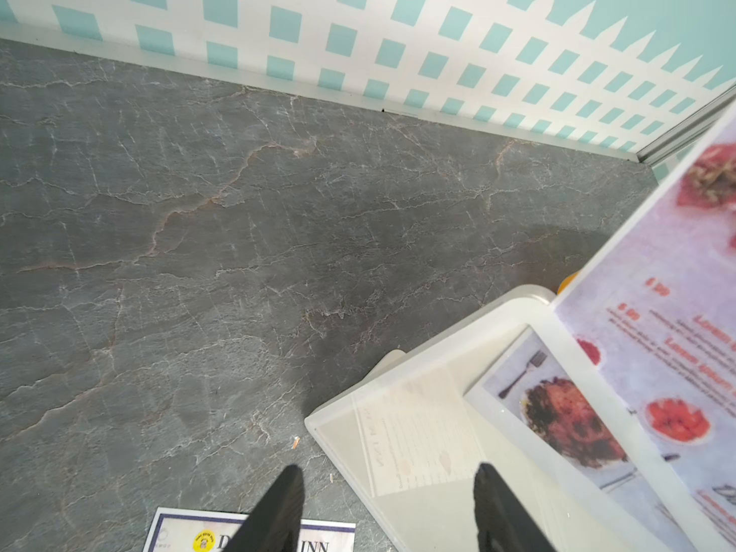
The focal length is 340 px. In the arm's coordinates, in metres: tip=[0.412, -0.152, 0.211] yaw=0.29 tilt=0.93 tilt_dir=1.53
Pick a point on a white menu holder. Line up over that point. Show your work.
White menu holder: pixel (400, 420)
Where the gripper would land: (284, 457)
Offset right in the image ≈ 0.049 m
Offset up in the image ≈ 0.022 m
Image right, in the arm's axes = (cos(yaw), sin(yaw)) = (cos(0.29), sin(0.29)) = (0.958, 0.286)
Image up, in the arm's axes = (-sin(yaw), cos(yaw)) = (-0.286, 0.958)
Move = offset right · image right + offset up · image up = 0.049 · (0.958, 0.286) + 0.022 · (-0.286, 0.958) = (0.041, 0.035) m
Goal = tip + move = (0.412, -0.152) + (0.041, 0.035) = (0.453, -0.117) m
Length of the move = √(0.041² + 0.035²) = 0.054 m
Lined up before the move (within 0.02 m)? 0.054 ≥ 0.02, so no
